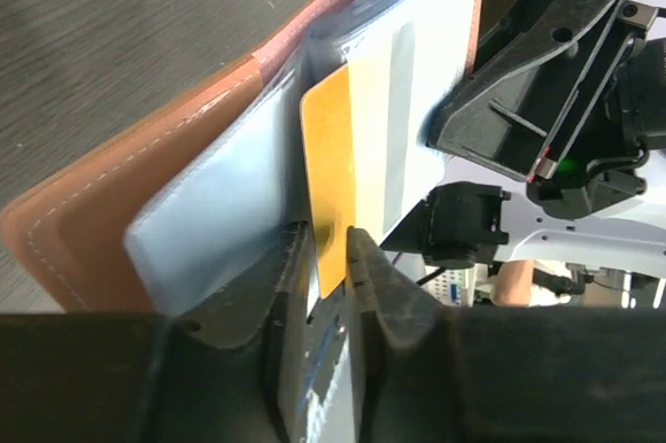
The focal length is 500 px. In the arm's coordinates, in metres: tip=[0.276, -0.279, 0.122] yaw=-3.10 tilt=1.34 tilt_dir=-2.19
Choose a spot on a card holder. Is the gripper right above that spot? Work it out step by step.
Card holder: pixel (63, 224)
Spot straight below the gripper: (56, 218)
Gap right in the picture ≈ -0.080 m
Gap up in the picture ≈ 0.009 m
Picture right, in the arm's axes = (cos(yaw), sin(yaw)) = (cos(-3.10), sin(-3.10)) = (-0.999, -0.042)
Picture up, in the arm's axes = (-sin(yaw), cos(yaw)) = (0.042, -0.999)
Move = gap right × picture right + gap up × picture up = -0.080 × (-0.999, -0.042) + 0.009 × (0.042, -0.999) = (0.080, -0.006) m
Target = tip + move = (0.276, -0.279) + (0.080, -0.006) = (0.356, -0.285) m
Length of the move = √(0.080² + (-0.006)²) = 0.080 m
Lined up (within 0.02 m)? 0.080 ≥ 0.02, so no
